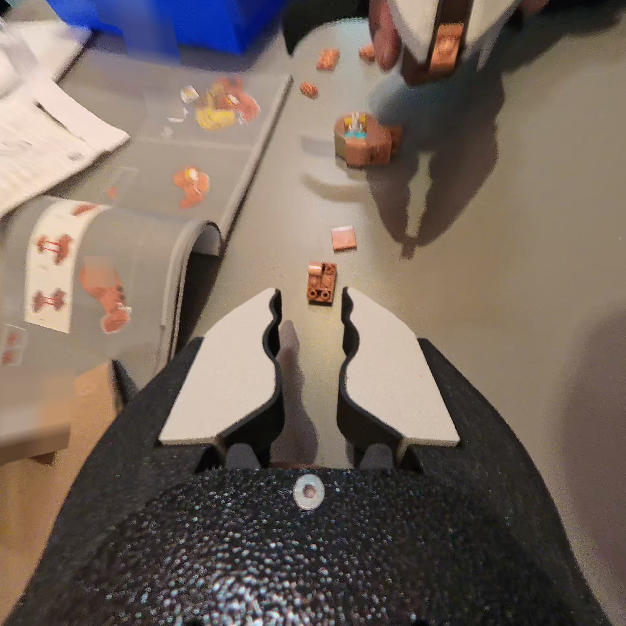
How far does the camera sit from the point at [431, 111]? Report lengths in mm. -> It's roughly 213mm from the lens.
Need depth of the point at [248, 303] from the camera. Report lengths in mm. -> 111mm or so.
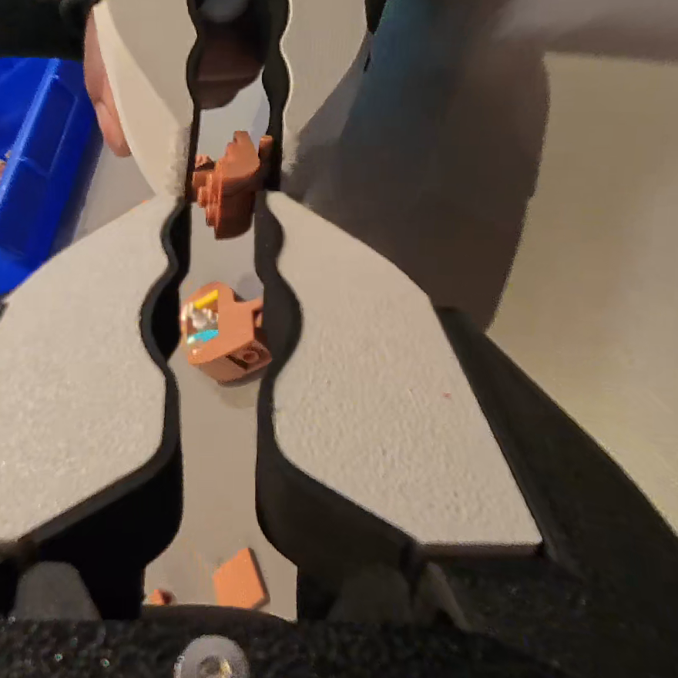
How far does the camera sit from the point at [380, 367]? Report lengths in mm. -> It's roughly 87mm from the lens.
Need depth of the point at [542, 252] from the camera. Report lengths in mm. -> 196mm or so.
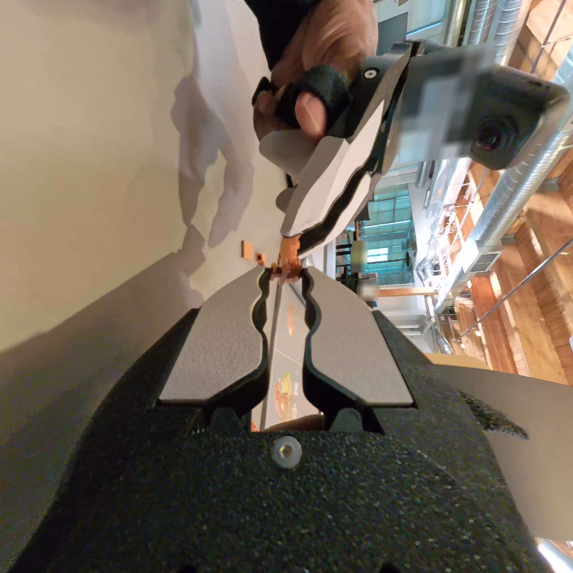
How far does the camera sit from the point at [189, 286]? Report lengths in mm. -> It's roughly 156mm from the lens.
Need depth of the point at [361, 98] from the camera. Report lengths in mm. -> 123mm or so.
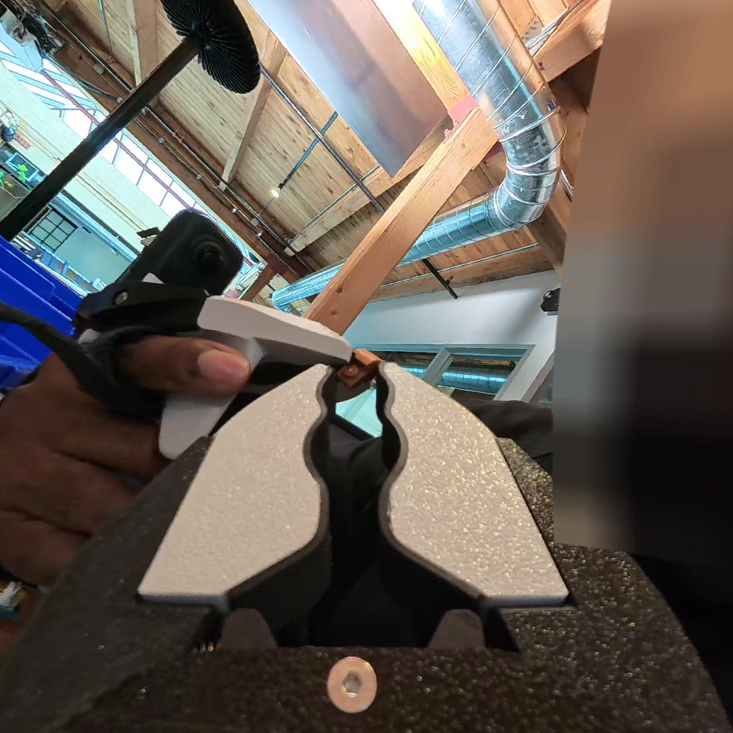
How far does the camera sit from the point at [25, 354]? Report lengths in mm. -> It's roughly 400mm from the lens.
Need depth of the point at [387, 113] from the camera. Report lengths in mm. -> 2380mm or so.
